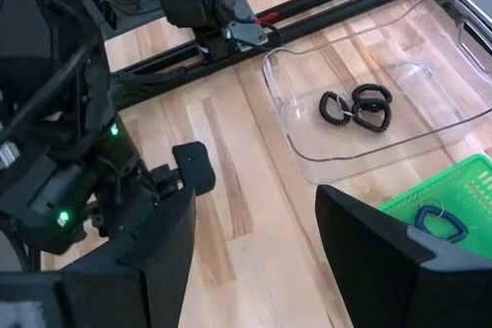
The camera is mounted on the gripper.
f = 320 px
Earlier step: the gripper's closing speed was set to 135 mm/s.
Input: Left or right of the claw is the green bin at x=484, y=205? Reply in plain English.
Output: Right, I think.
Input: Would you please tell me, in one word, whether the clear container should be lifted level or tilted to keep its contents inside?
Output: Level
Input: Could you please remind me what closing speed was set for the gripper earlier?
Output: 135 mm/s
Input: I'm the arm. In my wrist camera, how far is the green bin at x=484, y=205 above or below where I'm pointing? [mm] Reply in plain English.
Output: About 136mm down.
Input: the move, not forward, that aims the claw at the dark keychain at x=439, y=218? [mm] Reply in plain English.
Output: 238mm right and 157mm down, roughly.
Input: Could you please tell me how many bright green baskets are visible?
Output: There is one bright green basket visible.
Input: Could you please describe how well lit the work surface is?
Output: Brightly and clearly lit
